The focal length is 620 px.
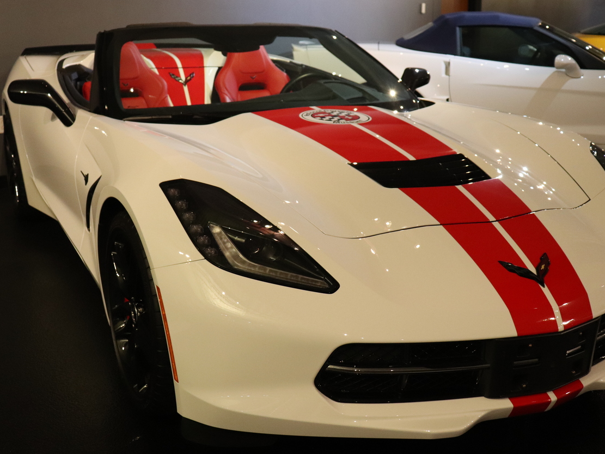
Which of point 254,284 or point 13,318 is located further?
point 13,318

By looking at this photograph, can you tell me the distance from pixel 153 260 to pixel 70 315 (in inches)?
44.0

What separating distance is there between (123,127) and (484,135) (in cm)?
112

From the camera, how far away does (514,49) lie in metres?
4.25

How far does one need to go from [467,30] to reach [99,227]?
352cm

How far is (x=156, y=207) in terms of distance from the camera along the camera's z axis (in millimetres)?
1397

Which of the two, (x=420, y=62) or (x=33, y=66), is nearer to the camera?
(x=33, y=66)

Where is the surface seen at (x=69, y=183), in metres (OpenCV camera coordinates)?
(-0.80, -0.15, 2.15)

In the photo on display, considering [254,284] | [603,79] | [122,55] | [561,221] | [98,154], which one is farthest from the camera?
[603,79]

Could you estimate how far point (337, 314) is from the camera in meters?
1.17

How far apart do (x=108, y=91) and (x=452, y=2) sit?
643cm

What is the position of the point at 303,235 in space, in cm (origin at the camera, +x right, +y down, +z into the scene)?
(0, 2, 132)

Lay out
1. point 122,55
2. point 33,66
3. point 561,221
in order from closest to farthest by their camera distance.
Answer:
1. point 561,221
2. point 122,55
3. point 33,66

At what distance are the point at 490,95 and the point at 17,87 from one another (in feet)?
10.1

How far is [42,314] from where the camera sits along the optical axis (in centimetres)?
229

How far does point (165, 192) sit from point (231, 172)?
18cm

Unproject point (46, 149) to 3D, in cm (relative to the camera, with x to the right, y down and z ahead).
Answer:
(-100, -30, 246)

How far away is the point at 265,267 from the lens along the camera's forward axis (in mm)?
1251

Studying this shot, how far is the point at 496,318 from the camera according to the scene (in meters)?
1.19

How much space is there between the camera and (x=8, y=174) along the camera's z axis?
341 cm

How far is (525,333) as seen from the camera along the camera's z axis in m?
1.20

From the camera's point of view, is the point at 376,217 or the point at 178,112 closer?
the point at 376,217

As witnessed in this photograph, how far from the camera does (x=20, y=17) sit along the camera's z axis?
13.4 ft
